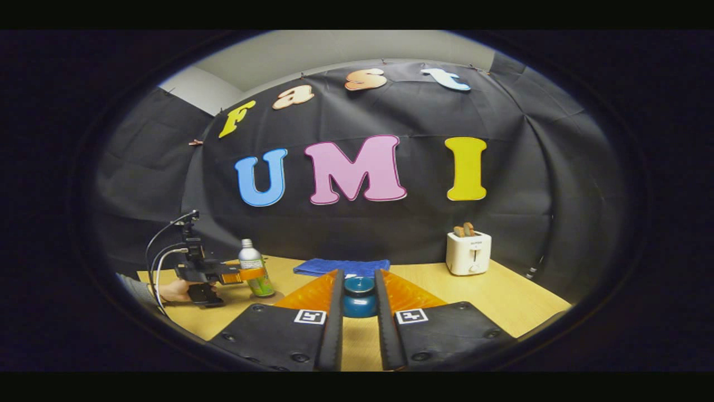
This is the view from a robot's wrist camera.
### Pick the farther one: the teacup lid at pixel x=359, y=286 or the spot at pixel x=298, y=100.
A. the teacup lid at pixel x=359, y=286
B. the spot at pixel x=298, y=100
B.

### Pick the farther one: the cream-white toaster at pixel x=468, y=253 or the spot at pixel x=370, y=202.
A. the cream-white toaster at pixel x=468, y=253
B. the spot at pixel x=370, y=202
B.

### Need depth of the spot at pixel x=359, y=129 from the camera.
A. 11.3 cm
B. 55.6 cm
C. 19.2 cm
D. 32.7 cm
B.

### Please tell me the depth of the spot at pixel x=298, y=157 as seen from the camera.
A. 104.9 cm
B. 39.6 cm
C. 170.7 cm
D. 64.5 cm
D.

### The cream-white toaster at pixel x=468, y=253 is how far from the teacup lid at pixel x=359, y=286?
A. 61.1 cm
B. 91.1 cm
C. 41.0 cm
C.

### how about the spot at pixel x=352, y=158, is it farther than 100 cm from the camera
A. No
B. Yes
A.

